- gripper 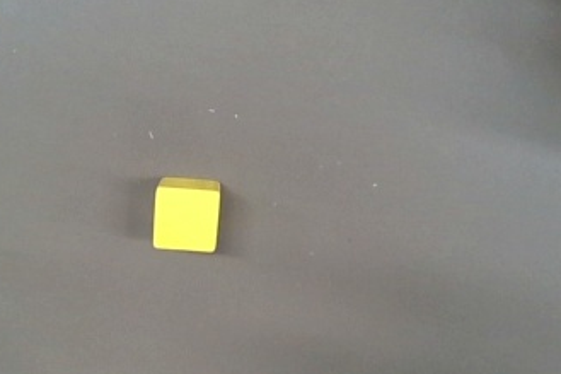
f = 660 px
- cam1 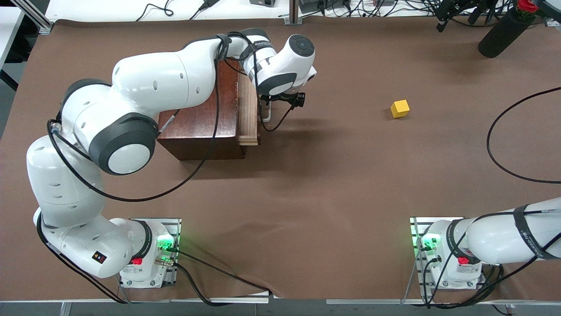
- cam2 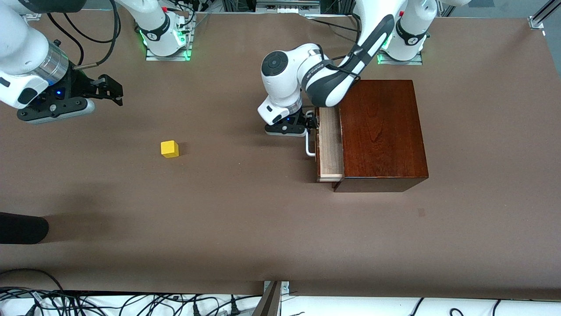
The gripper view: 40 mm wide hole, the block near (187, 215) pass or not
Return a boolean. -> false
